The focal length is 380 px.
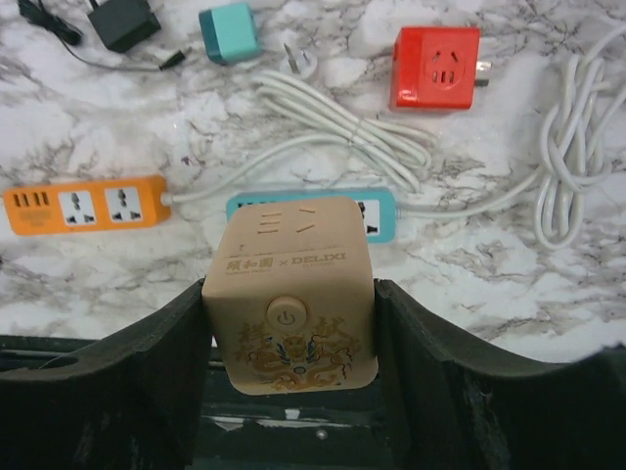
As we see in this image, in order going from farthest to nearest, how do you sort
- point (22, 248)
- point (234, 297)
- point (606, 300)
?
point (22, 248) > point (606, 300) > point (234, 297)

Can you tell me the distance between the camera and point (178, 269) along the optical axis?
16.51 inches

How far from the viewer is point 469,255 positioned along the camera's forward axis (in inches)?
15.26

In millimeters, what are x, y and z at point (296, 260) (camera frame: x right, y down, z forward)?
(-6, 7, 123)

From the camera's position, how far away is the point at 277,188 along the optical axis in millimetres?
387

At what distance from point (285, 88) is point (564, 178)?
247mm

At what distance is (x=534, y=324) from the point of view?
400 millimetres

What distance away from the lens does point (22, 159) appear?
1.321ft

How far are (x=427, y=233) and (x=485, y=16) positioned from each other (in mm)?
201

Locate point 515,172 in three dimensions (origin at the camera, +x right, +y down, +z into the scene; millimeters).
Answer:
(191, -62, 364)

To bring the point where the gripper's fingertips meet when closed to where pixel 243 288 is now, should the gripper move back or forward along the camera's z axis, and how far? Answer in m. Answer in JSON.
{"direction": "back", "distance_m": 0.031}

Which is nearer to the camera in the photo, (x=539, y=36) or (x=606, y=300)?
(x=539, y=36)

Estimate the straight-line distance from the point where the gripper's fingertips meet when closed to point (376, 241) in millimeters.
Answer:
223

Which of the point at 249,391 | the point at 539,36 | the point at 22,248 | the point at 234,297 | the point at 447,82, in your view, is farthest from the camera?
the point at 22,248

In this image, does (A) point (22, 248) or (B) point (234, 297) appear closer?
(B) point (234, 297)

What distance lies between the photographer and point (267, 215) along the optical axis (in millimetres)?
152

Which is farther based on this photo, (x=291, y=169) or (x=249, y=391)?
(x=291, y=169)

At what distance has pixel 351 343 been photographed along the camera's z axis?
0.128m

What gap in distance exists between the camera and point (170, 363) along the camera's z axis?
9.9 cm

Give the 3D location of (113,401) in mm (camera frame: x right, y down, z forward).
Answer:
(-38, 31, 72)

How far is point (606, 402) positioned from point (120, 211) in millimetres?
405

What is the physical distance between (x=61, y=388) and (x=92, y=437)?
0.56 inches

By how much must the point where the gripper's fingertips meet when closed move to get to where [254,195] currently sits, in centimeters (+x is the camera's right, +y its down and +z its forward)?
(-5.2, -6.0, 21.6)

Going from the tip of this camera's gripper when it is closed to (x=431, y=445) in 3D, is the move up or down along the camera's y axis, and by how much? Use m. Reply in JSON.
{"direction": "down", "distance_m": 0.027}

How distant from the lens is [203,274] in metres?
0.417

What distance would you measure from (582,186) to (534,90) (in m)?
0.096

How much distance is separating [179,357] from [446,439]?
0.070 metres
